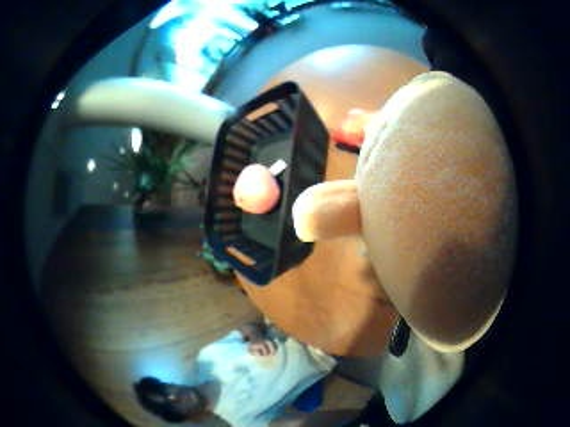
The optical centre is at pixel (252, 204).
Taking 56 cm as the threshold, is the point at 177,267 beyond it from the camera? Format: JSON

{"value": true}

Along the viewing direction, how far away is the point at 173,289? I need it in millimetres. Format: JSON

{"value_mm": 894}

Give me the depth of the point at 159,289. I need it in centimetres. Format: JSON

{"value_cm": 84.9}

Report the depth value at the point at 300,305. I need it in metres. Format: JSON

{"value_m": 0.291}

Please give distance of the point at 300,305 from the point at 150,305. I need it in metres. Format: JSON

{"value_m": 1.018}

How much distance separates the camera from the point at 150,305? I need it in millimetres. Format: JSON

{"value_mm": 668}

